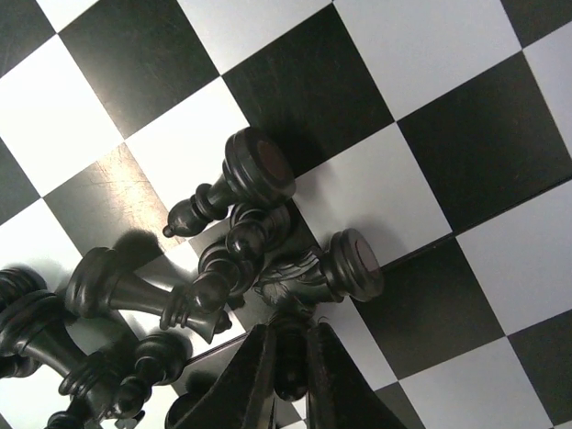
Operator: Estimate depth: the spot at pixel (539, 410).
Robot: The camera is 0.099m from the spot at pixel (539, 410).
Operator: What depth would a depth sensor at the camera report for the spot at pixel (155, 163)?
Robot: Looks like 0.096m.
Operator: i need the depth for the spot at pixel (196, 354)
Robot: 0.108m.
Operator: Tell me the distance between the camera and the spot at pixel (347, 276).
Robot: It's 0.081m away.
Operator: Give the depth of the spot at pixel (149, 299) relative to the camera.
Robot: Estimated at 0.094m.
